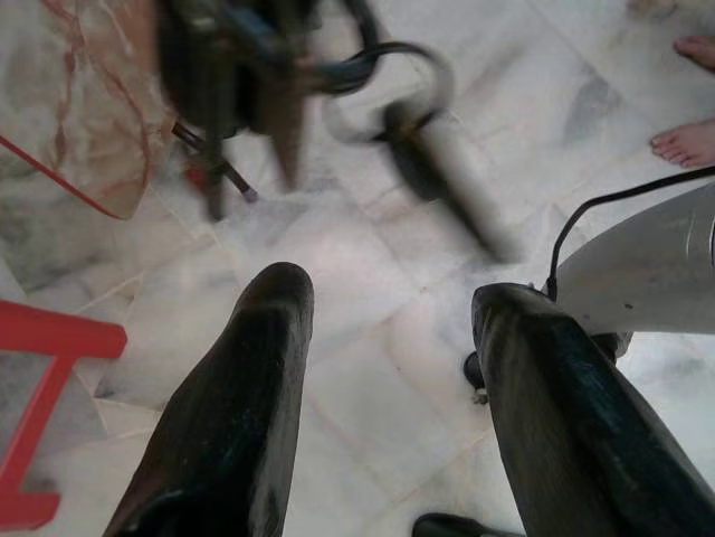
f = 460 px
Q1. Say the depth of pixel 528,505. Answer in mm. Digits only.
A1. 74

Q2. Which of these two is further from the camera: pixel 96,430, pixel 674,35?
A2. pixel 674,35

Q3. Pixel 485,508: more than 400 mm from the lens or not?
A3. yes

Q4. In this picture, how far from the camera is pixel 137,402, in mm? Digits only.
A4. 815

